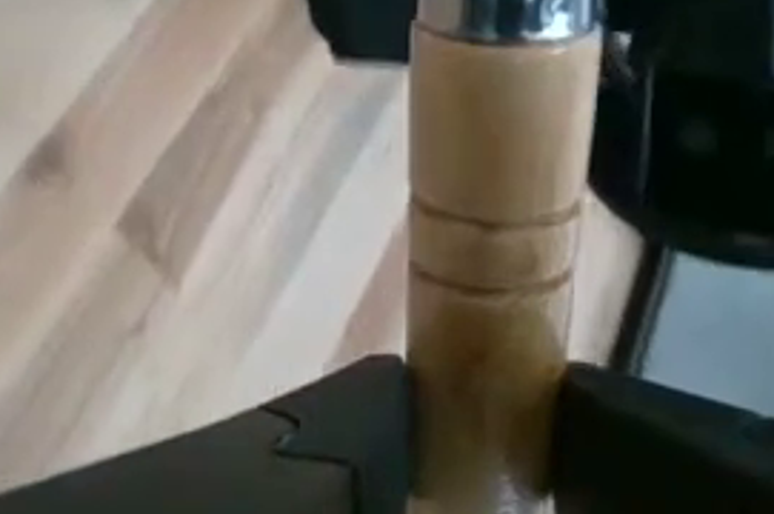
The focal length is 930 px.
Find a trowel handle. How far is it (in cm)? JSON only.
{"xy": [509, 35], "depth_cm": 8.5}
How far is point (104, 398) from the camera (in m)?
0.364
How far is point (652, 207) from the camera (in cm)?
20.4
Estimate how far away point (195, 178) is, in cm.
40.4
